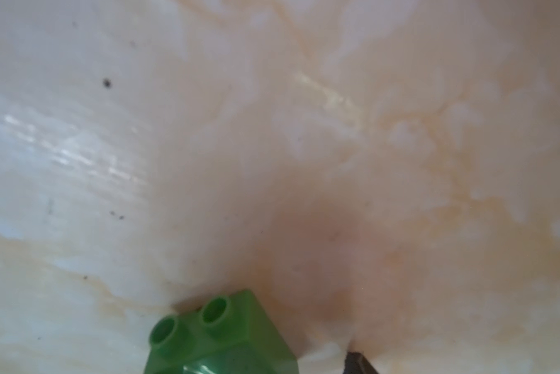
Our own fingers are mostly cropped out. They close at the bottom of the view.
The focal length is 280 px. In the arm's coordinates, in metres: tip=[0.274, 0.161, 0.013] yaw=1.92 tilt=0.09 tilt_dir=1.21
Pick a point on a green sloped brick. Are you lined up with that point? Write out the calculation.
Green sloped brick: pixel (226, 360)
Where the gripper would land: (261, 372)
Offset right in the image ~ -0.010 m
Offset up in the image ~ 0.025 m
Image right, in the arm's axes = (cos(yaw), sin(yaw)) = (cos(1.92), sin(1.92)) = (-0.342, 0.940)
Image up, in the arm's axes = (-sin(yaw), cos(yaw)) = (-0.940, -0.342)
Move = offset right * image right + offset up * image up = -0.010 * (-0.342, 0.940) + 0.025 * (-0.940, -0.342) = (-0.020, -0.018) m
Goal = tip + move = (0.274, 0.161) + (-0.020, -0.018) = (0.254, 0.143) m
Distance to move = sqrt((-0.020)**2 + (-0.018)**2) = 0.027 m
Lined up (within 0.02 m)? 0.027 >= 0.02, so no
